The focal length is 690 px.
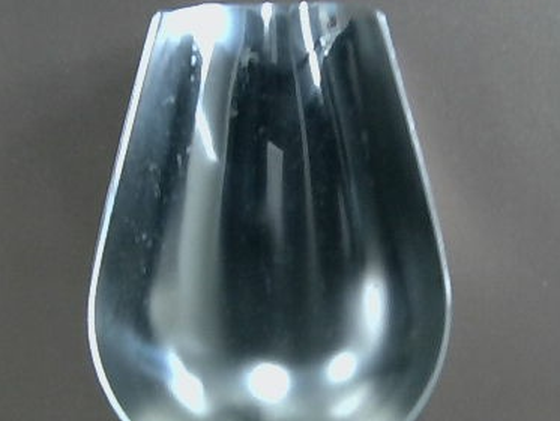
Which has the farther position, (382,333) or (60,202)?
(60,202)

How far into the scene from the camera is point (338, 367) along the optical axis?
8.43 inches

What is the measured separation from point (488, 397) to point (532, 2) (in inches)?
5.17

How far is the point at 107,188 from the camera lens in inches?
9.26

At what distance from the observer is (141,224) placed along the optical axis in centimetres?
22.4

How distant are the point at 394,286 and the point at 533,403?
0.062 m

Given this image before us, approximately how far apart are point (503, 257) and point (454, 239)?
0.017 meters

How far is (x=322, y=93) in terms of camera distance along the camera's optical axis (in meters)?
0.224

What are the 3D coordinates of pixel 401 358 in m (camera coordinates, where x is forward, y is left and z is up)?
(0.212, -0.038, -0.046)

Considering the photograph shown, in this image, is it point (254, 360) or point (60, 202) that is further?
point (60, 202)

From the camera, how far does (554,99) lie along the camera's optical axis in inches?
9.05

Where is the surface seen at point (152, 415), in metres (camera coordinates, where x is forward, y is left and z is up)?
(0.197, 0.036, -0.059)

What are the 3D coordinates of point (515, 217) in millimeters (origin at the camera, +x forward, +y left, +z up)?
(228, -78, -2)

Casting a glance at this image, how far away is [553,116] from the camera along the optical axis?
0.753 ft

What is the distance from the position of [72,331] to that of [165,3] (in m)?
0.115

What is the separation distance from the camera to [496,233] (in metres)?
0.228

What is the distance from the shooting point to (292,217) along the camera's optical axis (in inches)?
8.74

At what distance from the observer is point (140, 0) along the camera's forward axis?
23.9cm

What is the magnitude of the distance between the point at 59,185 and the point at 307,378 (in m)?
0.105

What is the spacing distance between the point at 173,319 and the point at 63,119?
7.8 cm
